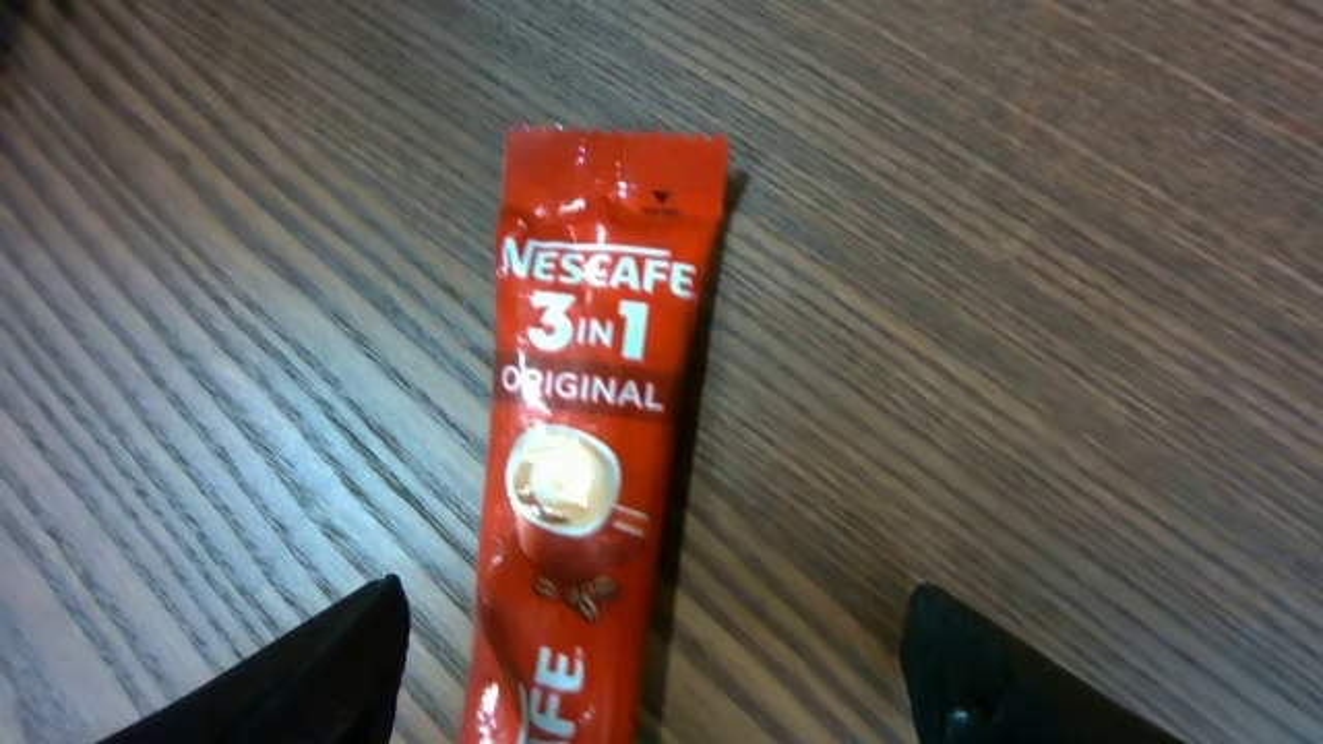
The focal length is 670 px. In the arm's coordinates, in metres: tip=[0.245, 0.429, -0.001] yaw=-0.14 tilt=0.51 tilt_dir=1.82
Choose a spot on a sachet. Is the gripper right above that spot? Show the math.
Sachet: pixel (590, 414)
Where the gripper would land: (666, 597)
Gap right in the image ≈ -0.011 m
Gap up in the image ≈ 0.028 m
Image right, in the arm's axes = (cos(yaw), sin(yaw)) = (cos(-0.14), sin(-0.14)) = (0.990, -0.140)
Image up, in the arm's axes = (-sin(yaw), cos(yaw)) = (0.140, 0.990)
Move = gap right × image right + gap up × image up = -0.011 × (0.990, -0.140) + 0.028 × (0.140, 0.990) = (-0.007, 0.029) m
New position = tip + move = (0.245, 0.429) + (-0.007, 0.029) = (0.238, 0.458) m
Length of the move = √((-0.007)² + 0.029²) = 0.030 m
Lined up (within 0.02 m)? 0.030 ≥ 0.02, so no
